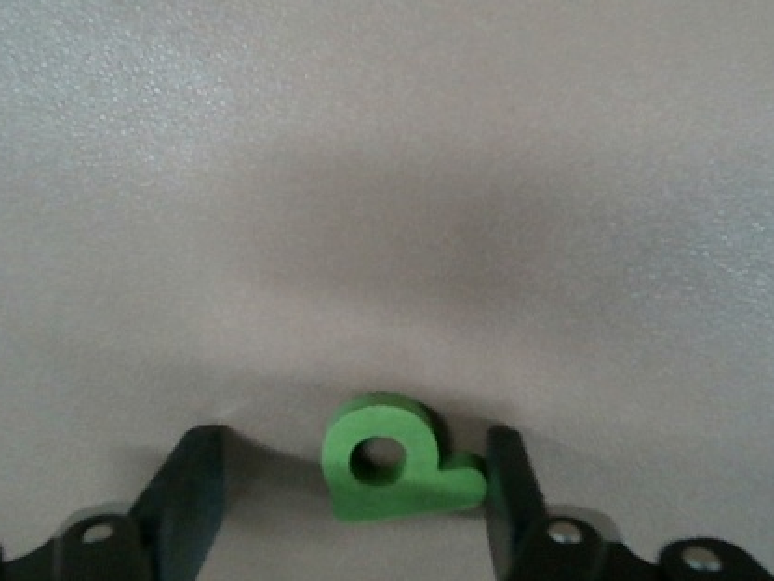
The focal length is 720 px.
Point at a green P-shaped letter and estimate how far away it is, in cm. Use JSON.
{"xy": [423, 483], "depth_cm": 14.7}
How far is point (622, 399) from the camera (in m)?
0.155
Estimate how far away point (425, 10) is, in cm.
14.7
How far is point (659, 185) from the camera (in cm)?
15.1
